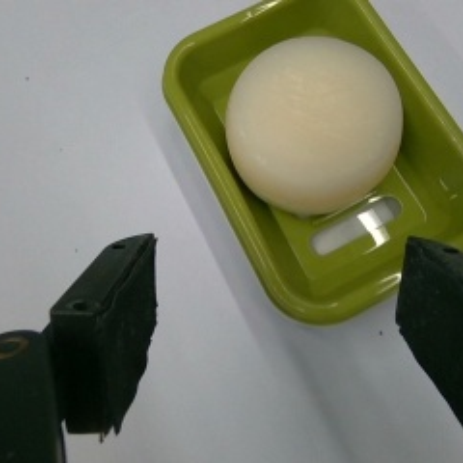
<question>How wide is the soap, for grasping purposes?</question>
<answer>approximately 6.4 centimeters</answer>
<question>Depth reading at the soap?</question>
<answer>approximately 14.7 centimeters</answer>
